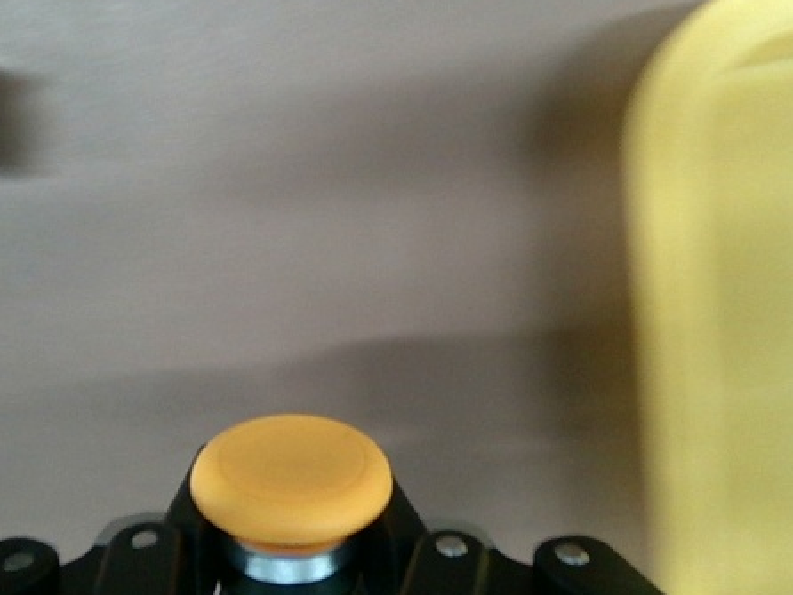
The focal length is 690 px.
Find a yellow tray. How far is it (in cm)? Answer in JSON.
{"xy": [770, 119], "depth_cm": 18.6}
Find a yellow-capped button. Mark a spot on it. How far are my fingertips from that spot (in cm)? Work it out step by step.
Where the fingertips would meet: pixel (300, 489), depth ≈ 16.4 cm
Yellow-capped button: pixel (288, 480), depth ≈ 12.4 cm
Forward = object depth - fingertip depth = 12.4 - 16.4 = -4.0 cm
Right of the fingertips ≈ 0.1 cm
Down from the fingertips ≈ -1.6 cm
Straight-line distance = √(forward² + right² + down²) = √((-4.0)² + 0.1² + (-1.6)²) = 4.3 cm
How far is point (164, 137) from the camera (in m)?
0.19
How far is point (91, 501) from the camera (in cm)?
22.9
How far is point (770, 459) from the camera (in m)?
0.21
